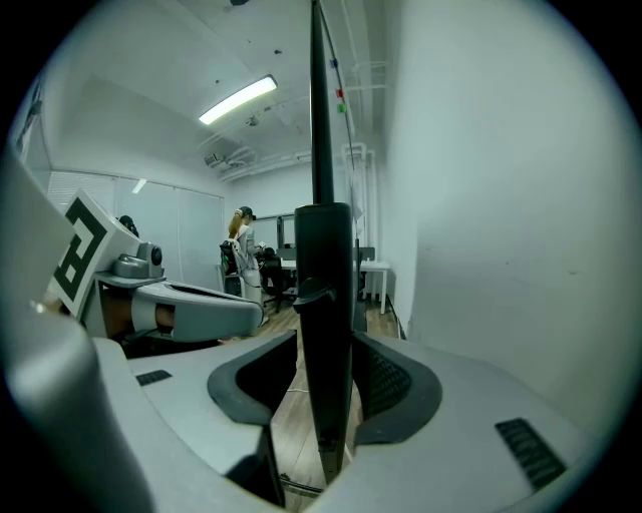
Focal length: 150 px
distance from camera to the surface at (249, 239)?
Close to 73.1 in.
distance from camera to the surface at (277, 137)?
Close to 108.6 in.
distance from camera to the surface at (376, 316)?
Close to 83.4 in.
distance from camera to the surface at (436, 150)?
Close to 27.5 in.
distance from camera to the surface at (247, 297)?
Close to 74.1 in.
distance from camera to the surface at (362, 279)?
Close to 92.1 in.
